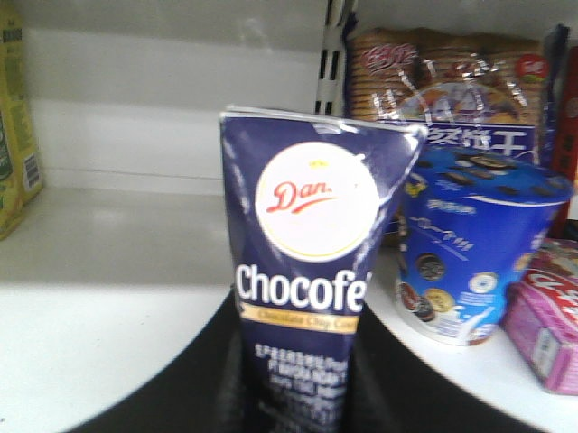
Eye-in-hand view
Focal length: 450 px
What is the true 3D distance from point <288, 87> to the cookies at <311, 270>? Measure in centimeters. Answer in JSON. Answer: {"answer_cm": 38}
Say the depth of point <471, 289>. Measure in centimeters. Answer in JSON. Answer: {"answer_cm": 26}
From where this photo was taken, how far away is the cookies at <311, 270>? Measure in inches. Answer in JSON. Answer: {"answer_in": 3}
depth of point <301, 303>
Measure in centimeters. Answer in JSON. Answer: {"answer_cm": 8}
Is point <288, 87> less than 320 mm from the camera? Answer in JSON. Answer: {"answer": false}
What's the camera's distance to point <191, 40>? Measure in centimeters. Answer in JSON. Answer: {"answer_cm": 41}
